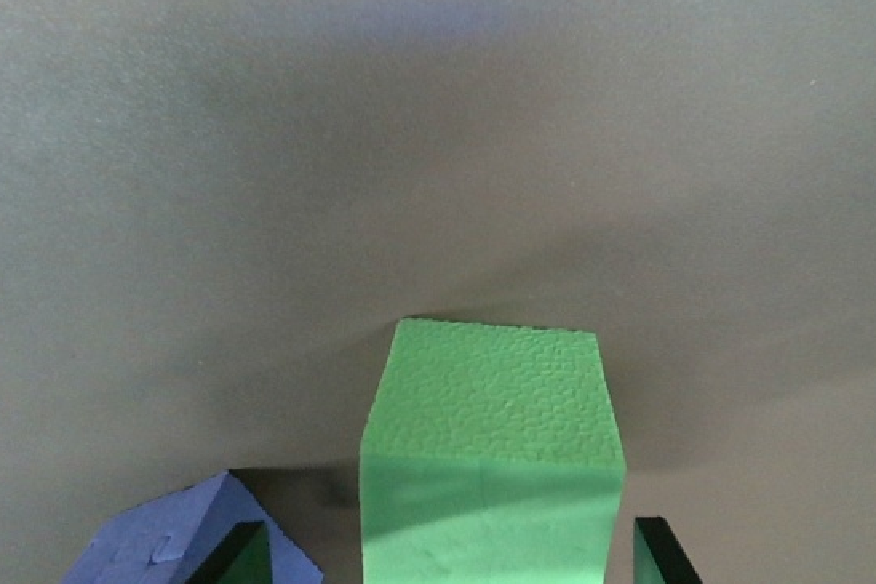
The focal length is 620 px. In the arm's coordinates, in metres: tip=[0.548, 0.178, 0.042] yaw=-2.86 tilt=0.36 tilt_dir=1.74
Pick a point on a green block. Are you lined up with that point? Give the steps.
Green block: pixel (493, 466)
Spot straight below the gripper: (454, 527)
Gap right in the image: about 0.011 m
Gap up in the image: about 0.032 m
Image right, in the arm's axes = (cos(yaw), sin(yaw)) = (cos(-2.86), sin(-2.86)) = (-0.961, -0.278)
Image up, in the arm's axes = (-sin(yaw), cos(yaw)) = (0.278, -0.961)
Move = gap right * image right + gap up * image up = 0.011 * (-0.961, -0.278) + 0.032 * (0.278, -0.961) = (-0.002, -0.034) m
Target = tip + move = (0.548, 0.178) + (-0.002, -0.034) = (0.546, 0.144) m
Length of the move = sqrt((-0.002)^2 + (-0.034)^2) = 0.034 m
Lined up (within 0.02 m)? 0.034 >= 0.02, so no
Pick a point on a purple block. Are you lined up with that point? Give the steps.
Purple block: pixel (151, 546)
Spot straight below the gripper: (454, 527)
Gap right in the image: about -0.101 m
Gap up in the image: about -0.032 m
Image right, in the arm's axes = (cos(yaw), sin(yaw)) = (cos(-2.86), sin(-2.86)) = (-0.961, -0.278)
Image up, in the arm's axes = (-sin(yaw), cos(yaw)) = (0.278, -0.961)
Move = gap right * image right + gap up * image up = -0.101 * (-0.961, -0.278) + (-0.032) * (0.278, -0.961) = (0.088, 0.059) m
Target = tip + move = (0.548, 0.178) + (0.088, 0.059) = (0.636, 0.237) m
Length of the move = sqrt(0.088^2 + 0.059^2) = 0.106 m
Lined up (within 0.02 m)? 0.106 >= 0.02, so no
